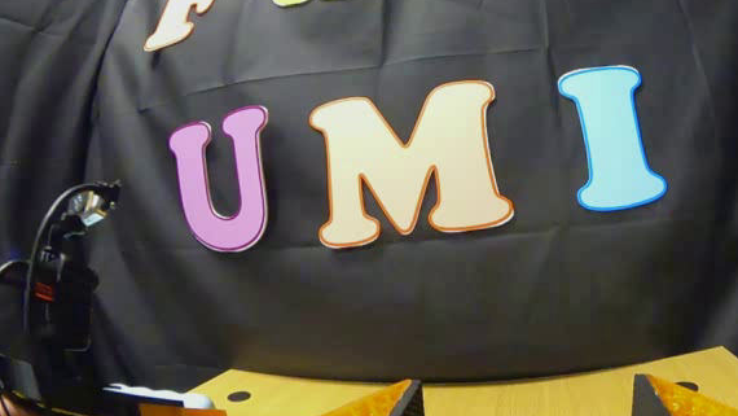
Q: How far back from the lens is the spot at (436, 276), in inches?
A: Around 28.8 in.
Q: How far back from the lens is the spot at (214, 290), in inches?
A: Around 35.6 in.
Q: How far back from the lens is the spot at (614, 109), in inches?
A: Around 24.8 in.
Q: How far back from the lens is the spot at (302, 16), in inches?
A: Around 33.5 in.
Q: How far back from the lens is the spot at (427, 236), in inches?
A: Around 29.0 in.
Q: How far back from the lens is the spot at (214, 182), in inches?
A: Around 35.2 in.
